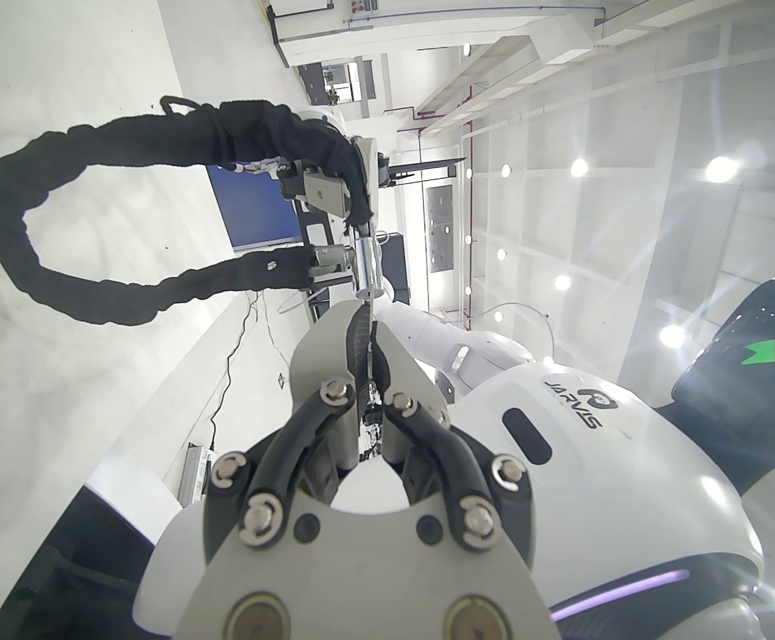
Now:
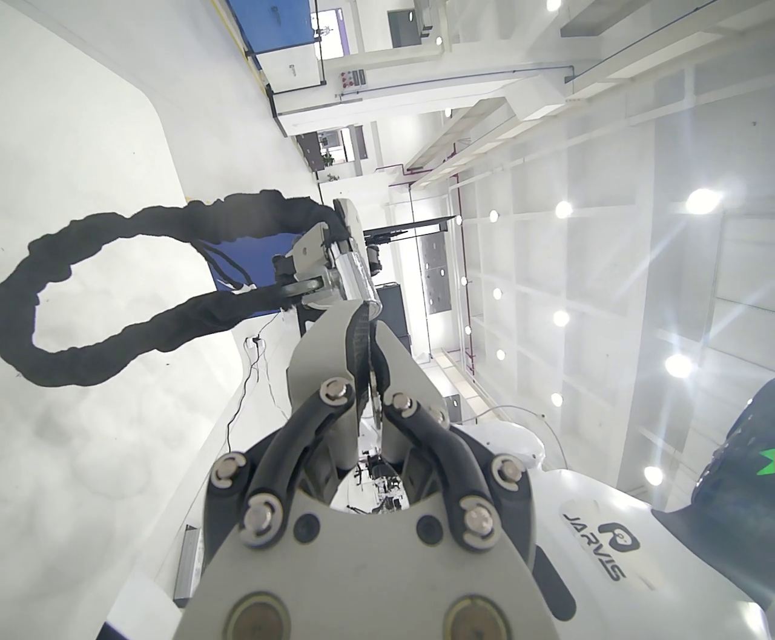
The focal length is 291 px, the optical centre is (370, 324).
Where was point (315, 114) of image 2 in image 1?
[319, 42]
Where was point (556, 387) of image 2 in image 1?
[549, 351]
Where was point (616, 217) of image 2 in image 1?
[631, 179]
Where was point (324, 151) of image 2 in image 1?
[329, 88]
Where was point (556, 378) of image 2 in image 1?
[551, 342]
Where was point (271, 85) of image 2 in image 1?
[273, 7]
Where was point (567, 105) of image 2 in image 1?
[595, 51]
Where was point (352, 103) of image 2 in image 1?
[361, 31]
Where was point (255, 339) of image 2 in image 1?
hidden
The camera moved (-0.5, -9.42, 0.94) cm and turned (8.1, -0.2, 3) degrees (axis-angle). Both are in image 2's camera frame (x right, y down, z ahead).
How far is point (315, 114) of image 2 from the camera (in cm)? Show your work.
In image 1: (319, 42)
Lens distortion: too large to triangulate
Depth by eye: about 433.3 cm
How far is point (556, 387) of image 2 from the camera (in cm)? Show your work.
In image 1: (549, 351)
Lens distortion: small
Corrected for the turn = (549, 351) rotated by (-8.1, 0.2, -3) degrees = (557, 384)
Disparity in y = 384 - 387 = -3 px, too small to triangulate
Depth by eye: about 471.1 cm
